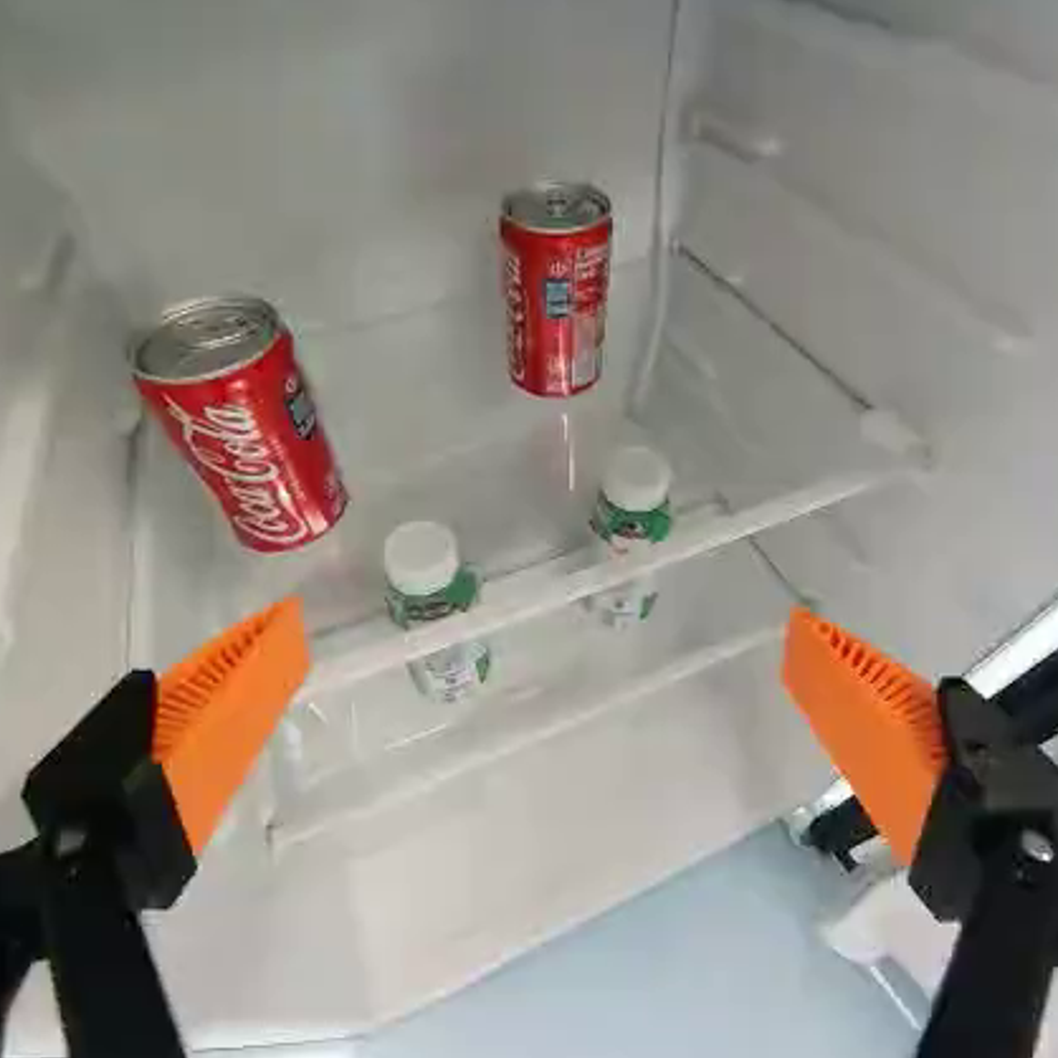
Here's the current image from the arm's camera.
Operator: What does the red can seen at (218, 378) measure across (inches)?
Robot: around 2.0 in
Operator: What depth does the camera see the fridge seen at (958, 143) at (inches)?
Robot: around 10.2 in
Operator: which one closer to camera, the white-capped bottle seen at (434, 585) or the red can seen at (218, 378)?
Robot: the red can
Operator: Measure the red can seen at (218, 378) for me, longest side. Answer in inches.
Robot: around 4.2 in
